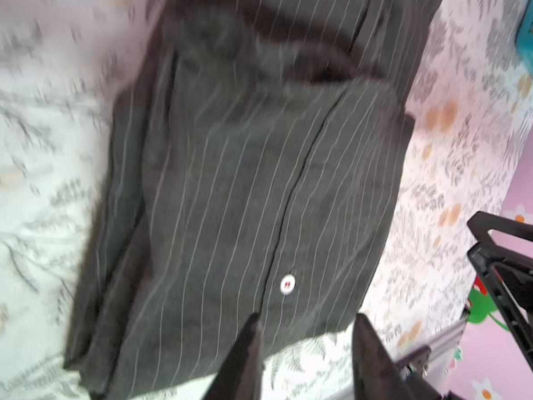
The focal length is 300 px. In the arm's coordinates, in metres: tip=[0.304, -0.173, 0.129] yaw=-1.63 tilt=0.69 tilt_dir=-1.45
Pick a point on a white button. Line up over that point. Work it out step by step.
White button: pixel (287, 283)
Spot straight below the gripper: (201, 215)
Offset right in the picture ≈ 0.053 m
Offset up in the picture ≈ -0.071 m
Picture right, in the arm's axes = (cos(yaw), sin(yaw)) = (cos(-1.63), sin(-1.63)) = (-0.059, -0.998)
Picture up, in the arm's axes = (-sin(yaw), cos(yaw)) = (0.998, -0.059)
Move = offset right · picture right + offset up · picture up = 0.053 · (-0.059, -0.998) + (-0.071) · (0.998, -0.059) = (-0.074, -0.049) m
New position = tip + move = (0.304, -0.173) + (-0.074, -0.049) = (0.230, -0.222) m
Distance to move = √((-0.074)² + (-0.049)²) = 0.089 m
Lined up before the move (within 0.02 m)? 0.089 ≥ 0.02, so no
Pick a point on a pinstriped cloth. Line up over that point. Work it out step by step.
Pinstriped cloth: pixel (260, 135)
Spot straight below the gripper: (201, 215)
Offset right in the picture ≈ 0.035 m
Offset up in the picture ≈ 0.035 m
Picture right, in the arm's axes = (cos(yaw), sin(yaw)) = (cos(-1.63), sin(-1.63)) = (-0.059, -0.998)
Picture up, in the arm's axes = (-sin(yaw), cos(yaw)) = (0.998, -0.059)
Move = offset right · picture right + offset up · picture up = 0.035 · (-0.059, -0.998) + 0.035 · (0.998, -0.059) = (0.033, -0.037) m
New position = tip + move = (0.304, -0.173) + (0.033, -0.037) = (0.337, -0.210) m
Distance to move = √(0.033² + (-0.037)²) = 0.050 m
Lined up before the move (within 0.02 m)? 0.050 ≥ 0.02, so no
